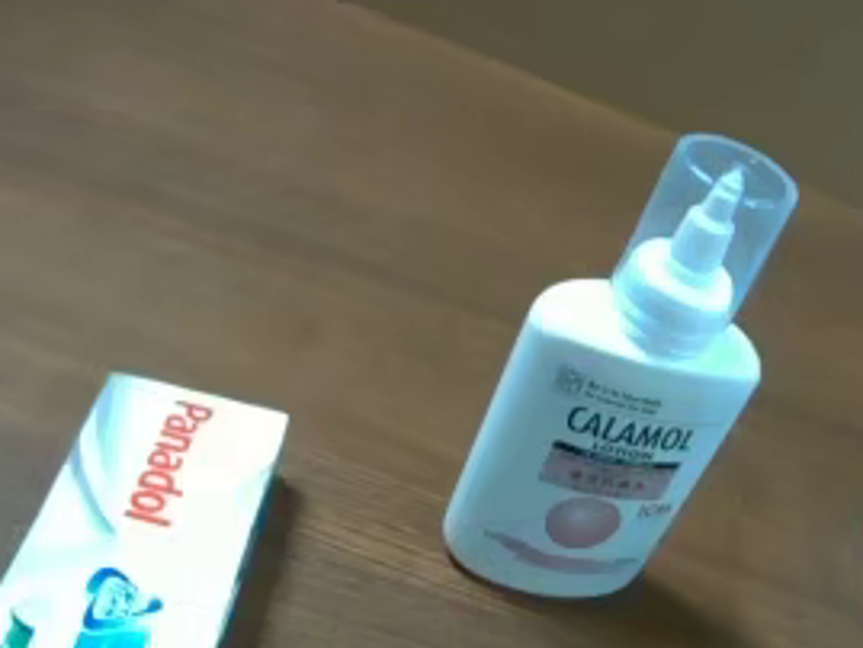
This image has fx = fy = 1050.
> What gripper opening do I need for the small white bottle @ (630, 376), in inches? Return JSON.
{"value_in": 2.4}
